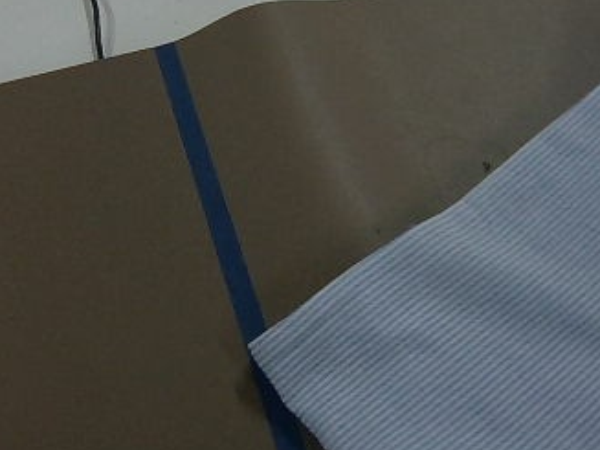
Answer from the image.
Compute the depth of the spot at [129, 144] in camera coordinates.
38.8cm

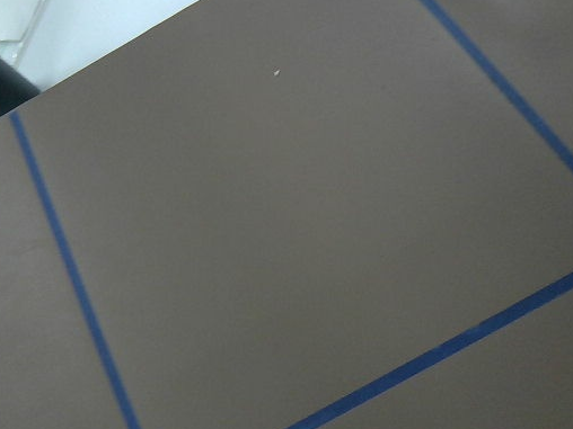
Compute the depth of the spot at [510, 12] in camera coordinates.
45.5cm

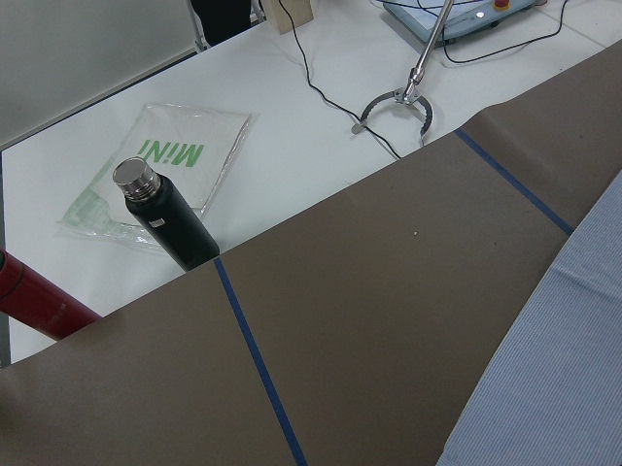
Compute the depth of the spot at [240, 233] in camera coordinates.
79.0cm

